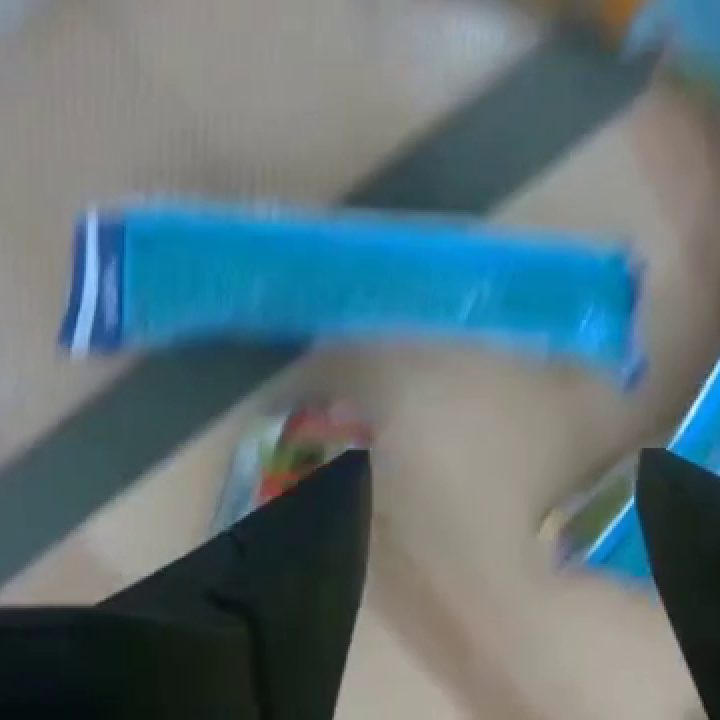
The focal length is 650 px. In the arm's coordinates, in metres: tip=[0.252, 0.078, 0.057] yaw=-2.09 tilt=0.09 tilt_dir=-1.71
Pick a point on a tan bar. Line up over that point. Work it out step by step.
Tan bar: at (285, 445)
Spot straight below the gripper: (462, 345)
Error right in the image ≈ -0.046 m
Error up in the image ≈ -0.017 m
Image right, in the arm's axes = (cos(yaw), sin(yaw)) = (cos(-2.09), sin(-2.09)) = (-0.496, -0.868)
Image up, in the arm's axes = (-sin(yaw), cos(yaw)) = (0.868, -0.496)
Move = error right * image right + error up * image up = -0.046 * (-0.496, -0.868) + (-0.017) * (0.868, -0.496) = (0.008, 0.048) m
Goal = tip + move = (0.252, 0.078) + (0.008, 0.048) = (0.260, 0.126) m
Length of the move = sqrt(0.008^2 + 0.048^2) = 0.049 m
Lined up before moving (within 0.02 m)? 0.049 >= 0.02, so no
